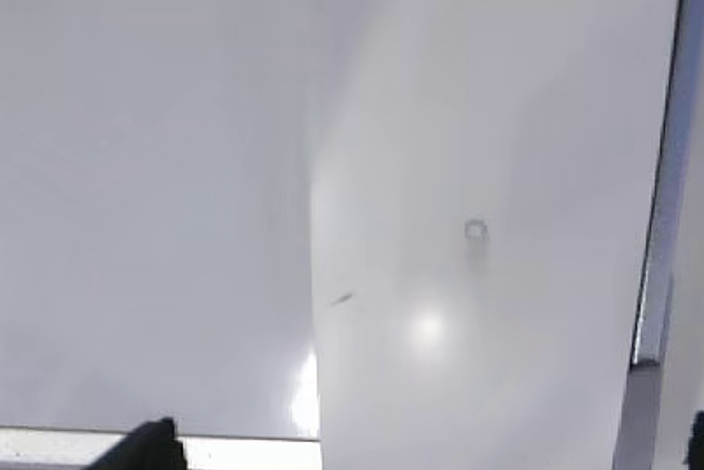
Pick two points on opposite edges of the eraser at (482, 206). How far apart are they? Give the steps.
Actual size ≈ 6.2 cm
Endpoints: (311, 183), (646, 229)
Size in pixels = √((646 − 311)² + (229 − 183)²) = 338 px
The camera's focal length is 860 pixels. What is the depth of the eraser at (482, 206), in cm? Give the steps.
Depth = focal length × actual size / size in pixels = 860 × 6.2 / 338 = 15.8 cm
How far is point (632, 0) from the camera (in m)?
0.15
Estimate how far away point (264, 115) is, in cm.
18.6
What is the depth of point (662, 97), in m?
0.15
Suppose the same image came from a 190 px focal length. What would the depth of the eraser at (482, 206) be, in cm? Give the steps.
Depth = focal length × actual size / size in pixels = 190 × 6.2 / 338 = 3.5 cm
